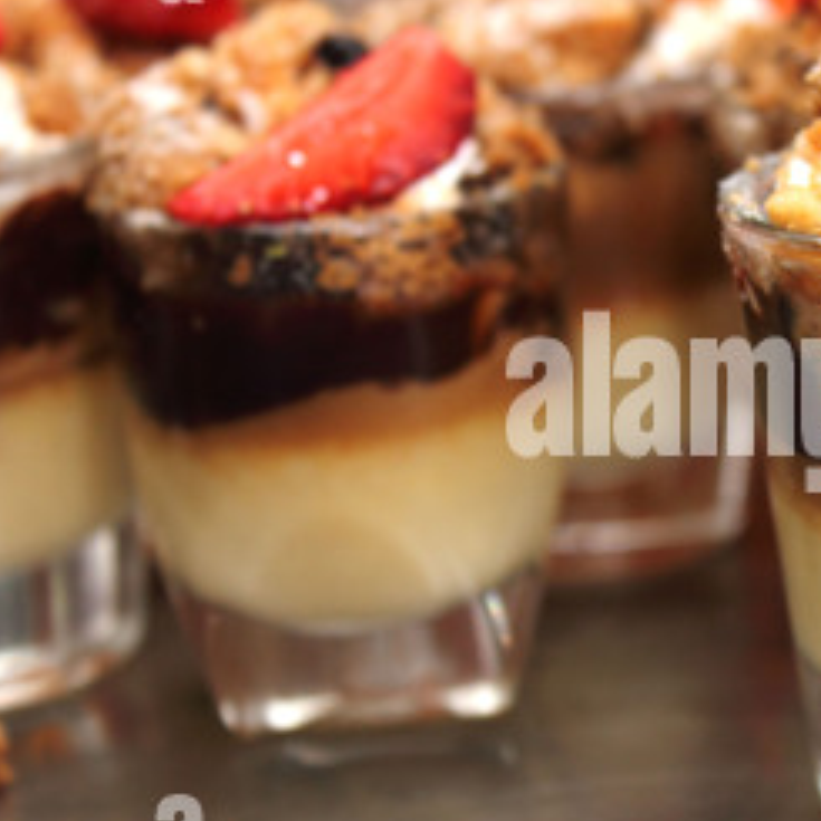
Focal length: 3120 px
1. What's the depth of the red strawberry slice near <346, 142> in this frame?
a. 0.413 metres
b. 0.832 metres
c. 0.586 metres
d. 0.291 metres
d. 0.291 metres
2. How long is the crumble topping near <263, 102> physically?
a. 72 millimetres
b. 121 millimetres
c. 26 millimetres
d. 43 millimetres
d. 43 millimetres
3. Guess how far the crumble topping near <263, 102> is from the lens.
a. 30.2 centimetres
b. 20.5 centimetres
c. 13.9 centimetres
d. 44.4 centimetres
a. 30.2 centimetres
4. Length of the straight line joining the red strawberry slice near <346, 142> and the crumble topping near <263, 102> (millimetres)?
15 millimetres.
